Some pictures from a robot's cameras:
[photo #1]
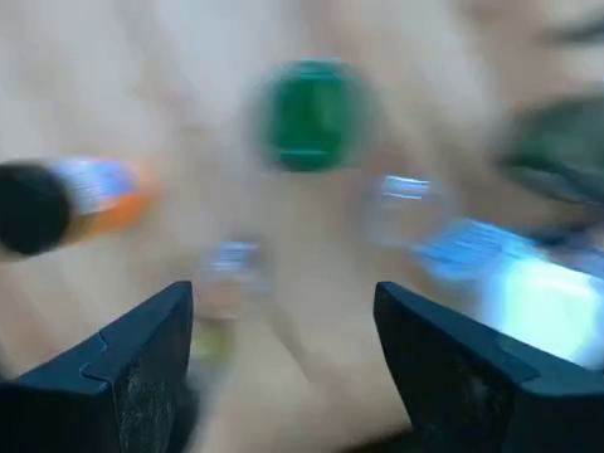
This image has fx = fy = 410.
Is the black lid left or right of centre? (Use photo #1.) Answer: left
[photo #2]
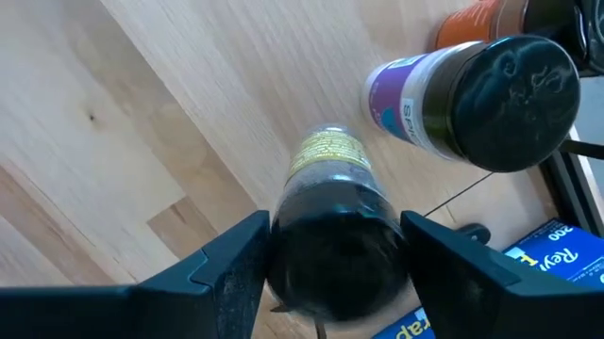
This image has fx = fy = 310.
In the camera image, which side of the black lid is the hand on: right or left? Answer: left
